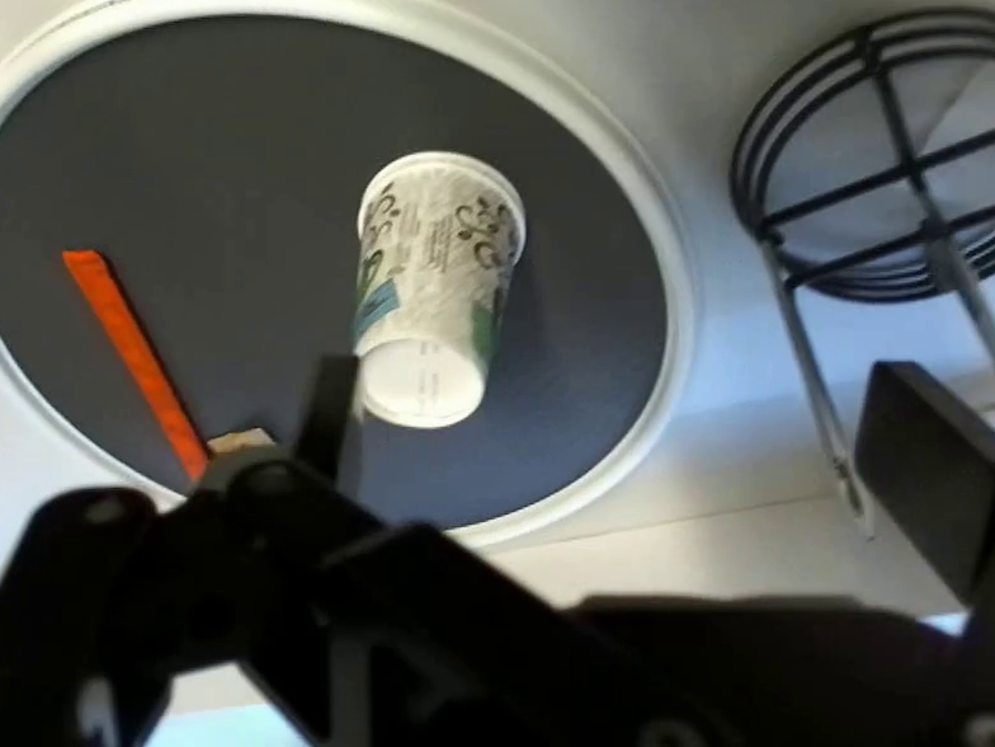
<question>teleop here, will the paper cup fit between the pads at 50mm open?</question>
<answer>no</answer>
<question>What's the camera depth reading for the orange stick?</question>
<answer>The depth is 558mm.</answer>
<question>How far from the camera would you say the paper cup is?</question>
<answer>446mm.</answer>
